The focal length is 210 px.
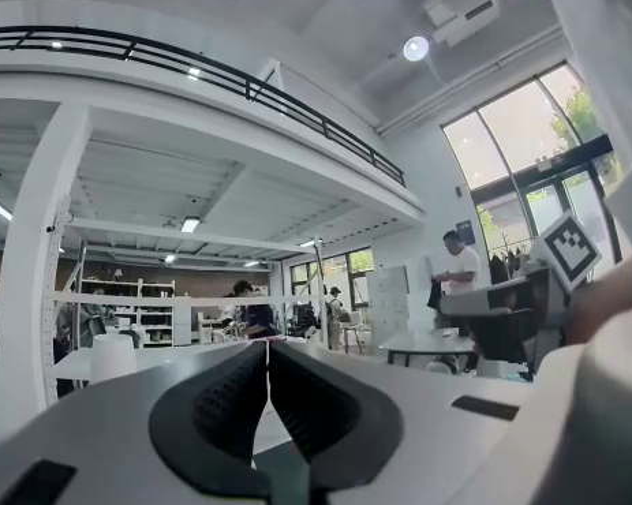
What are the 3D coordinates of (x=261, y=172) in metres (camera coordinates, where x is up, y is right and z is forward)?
(0.981, -0.638, 2.330)

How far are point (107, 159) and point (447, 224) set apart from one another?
18.600ft

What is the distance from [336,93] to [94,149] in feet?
14.653

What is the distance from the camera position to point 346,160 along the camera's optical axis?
2.390 m

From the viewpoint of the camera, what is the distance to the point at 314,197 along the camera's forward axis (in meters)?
3.226

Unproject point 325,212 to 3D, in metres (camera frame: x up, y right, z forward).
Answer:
(0.743, 0.187, 3.809)

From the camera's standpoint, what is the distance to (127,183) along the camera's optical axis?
1812mm

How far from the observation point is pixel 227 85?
1795 millimetres

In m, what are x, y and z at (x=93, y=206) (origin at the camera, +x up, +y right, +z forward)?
(0.707, -3.409, 1.984)

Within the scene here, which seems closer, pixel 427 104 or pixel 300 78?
pixel 300 78

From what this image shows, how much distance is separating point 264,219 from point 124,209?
8.084 ft

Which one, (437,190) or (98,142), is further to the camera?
(437,190)

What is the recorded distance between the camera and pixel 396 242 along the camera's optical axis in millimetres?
4917

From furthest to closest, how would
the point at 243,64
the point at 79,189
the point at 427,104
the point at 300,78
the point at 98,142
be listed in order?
the point at 427,104 → the point at 300,78 → the point at 243,64 → the point at 79,189 → the point at 98,142

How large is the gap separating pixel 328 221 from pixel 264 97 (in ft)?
7.617

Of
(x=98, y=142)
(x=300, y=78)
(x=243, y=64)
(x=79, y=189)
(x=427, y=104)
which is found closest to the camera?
(x=98, y=142)

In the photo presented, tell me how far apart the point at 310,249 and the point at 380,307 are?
136.53 inches

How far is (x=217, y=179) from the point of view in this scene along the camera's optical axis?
7.454 ft

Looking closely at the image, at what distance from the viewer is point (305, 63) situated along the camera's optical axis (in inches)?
119.22

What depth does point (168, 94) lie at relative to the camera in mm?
1043

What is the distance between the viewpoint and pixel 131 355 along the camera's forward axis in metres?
0.394

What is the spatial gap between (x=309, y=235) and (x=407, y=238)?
2271 mm

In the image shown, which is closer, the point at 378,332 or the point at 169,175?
the point at 169,175
